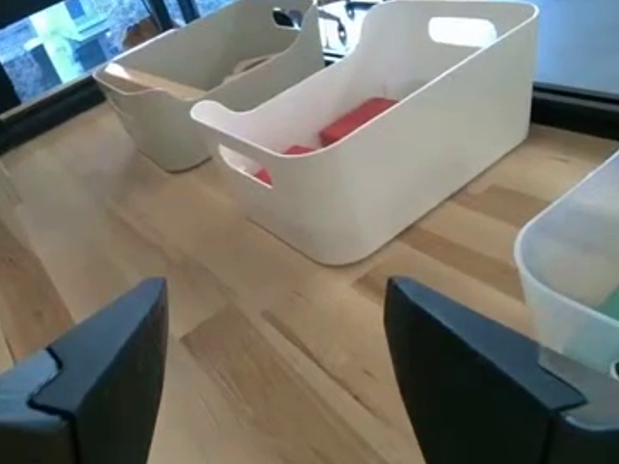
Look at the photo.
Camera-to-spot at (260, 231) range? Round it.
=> 38 cm
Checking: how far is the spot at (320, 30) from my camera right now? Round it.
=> 51 cm
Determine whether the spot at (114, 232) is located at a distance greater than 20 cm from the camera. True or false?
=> true
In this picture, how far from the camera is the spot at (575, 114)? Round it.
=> 38 cm
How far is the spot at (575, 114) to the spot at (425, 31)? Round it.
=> 13 cm
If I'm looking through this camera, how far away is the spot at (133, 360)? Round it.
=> 8 cm
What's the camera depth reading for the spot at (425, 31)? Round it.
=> 44 cm
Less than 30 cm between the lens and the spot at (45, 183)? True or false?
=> false
